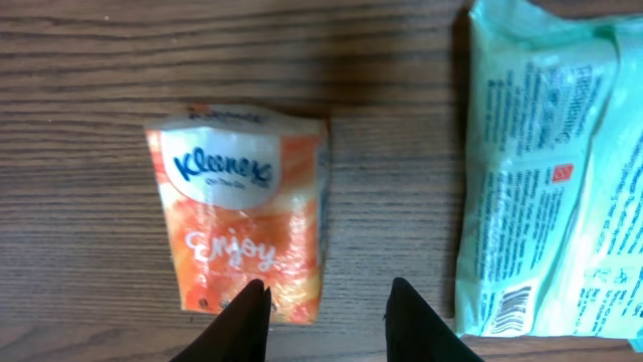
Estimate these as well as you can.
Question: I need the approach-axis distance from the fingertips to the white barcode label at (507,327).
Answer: About 0.6 in.

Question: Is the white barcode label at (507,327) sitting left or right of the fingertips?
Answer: Right.

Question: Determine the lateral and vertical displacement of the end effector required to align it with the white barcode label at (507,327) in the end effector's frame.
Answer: 2.8 in right, 1.2 in down.

